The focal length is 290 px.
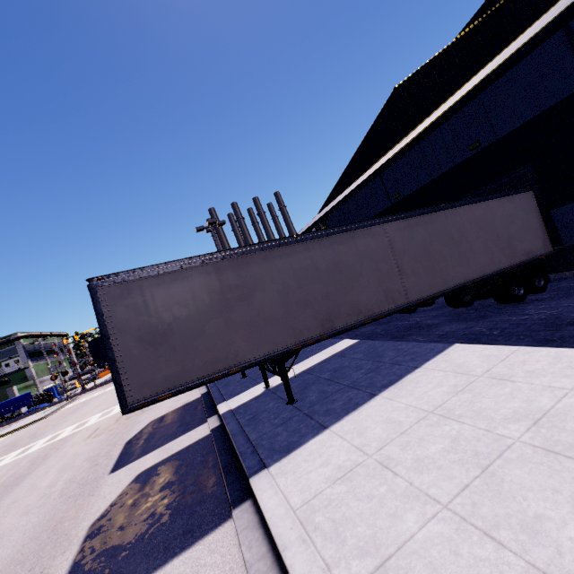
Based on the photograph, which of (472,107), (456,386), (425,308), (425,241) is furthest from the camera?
(425,308)

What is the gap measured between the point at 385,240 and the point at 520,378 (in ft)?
16.4

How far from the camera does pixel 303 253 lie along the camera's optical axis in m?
7.59

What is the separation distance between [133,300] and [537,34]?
9578mm

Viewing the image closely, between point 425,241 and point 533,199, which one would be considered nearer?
point 425,241

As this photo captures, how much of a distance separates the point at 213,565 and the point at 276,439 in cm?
219

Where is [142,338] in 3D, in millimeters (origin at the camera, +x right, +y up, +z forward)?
(-3048, -1085, 6039)

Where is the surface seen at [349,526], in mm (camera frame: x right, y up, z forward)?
(673, -2581, 3100)

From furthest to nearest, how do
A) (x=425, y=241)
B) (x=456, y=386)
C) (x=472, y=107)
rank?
(x=472, y=107) > (x=425, y=241) > (x=456, y=386)

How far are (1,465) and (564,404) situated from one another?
22600 millimetres

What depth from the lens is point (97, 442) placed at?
11.8 metres

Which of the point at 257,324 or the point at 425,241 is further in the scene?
the point at 425,241

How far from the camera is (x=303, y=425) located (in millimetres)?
5723

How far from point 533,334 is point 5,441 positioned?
35.2 metres

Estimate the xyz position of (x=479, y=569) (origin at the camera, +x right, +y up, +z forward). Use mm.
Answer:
(1517, -2232, 2264)

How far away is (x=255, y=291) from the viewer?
7000 mm

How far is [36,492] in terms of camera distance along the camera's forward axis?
876 centimetres

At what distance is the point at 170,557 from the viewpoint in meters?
4.04

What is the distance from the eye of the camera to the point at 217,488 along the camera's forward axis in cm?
524

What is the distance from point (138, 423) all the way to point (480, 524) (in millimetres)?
13020

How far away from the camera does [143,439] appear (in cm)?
982

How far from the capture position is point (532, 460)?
3.01 meters

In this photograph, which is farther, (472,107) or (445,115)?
(472,107)
